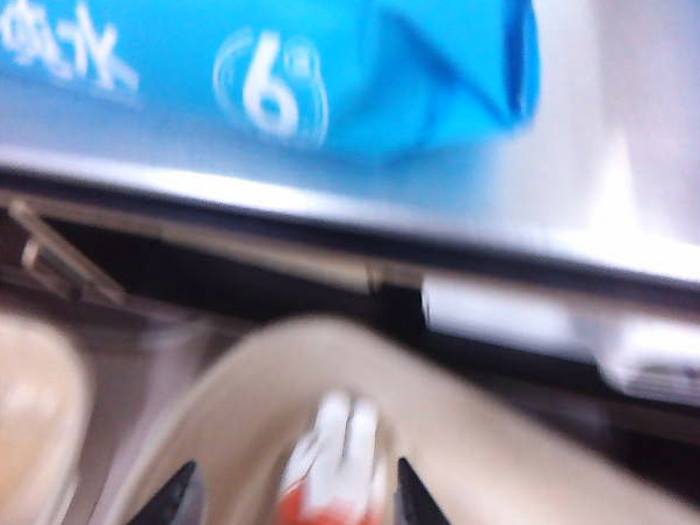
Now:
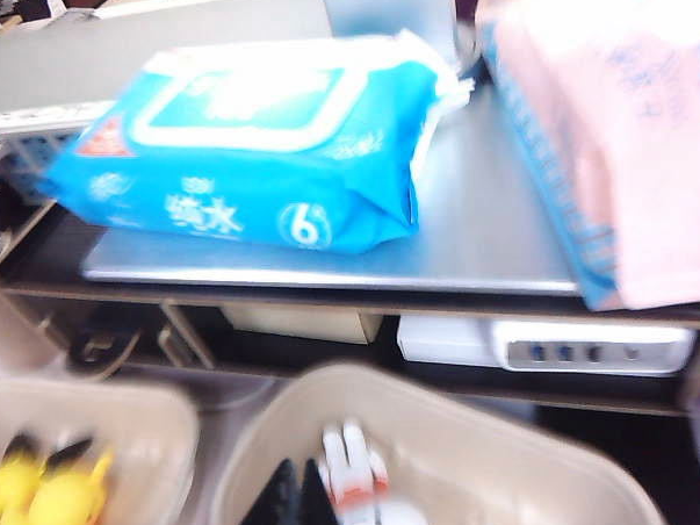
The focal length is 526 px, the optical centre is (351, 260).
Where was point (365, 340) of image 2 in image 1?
[367, 291]
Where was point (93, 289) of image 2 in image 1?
out of view
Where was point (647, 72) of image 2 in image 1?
out of view
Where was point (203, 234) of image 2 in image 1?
[68, 85]
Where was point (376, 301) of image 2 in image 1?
[407, 261]
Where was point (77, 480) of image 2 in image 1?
out of view
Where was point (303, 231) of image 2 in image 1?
[269, 104]
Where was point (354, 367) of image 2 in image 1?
[350, 334]
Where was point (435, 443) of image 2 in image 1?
[461, 457]
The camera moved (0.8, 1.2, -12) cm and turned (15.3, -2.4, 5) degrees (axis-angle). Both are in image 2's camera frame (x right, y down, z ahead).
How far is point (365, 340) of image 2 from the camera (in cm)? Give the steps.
Same point in image 1: (367, 291)
Lens distortion: small
With the camera's turn undone = (367, 291) rotated by (-15.3, 2.4, -5) degrees = (400, 435)
Disparity in y = 435 - 340 = 95 px
Pixels from centre = 435 - 260 = 175 px
Depth = (focal length * move down - pixels from centre * move ahead) / disparity = (526 * 1.2 - 175 * (-12)) / 95 = (631.2 - (-2100)) / 95 = 2731.2 / 95 = 28.7 cm
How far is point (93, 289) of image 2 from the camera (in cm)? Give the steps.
Same point in image 1: out of view, so can't triangulate
Depth ≈ 27.7 cm
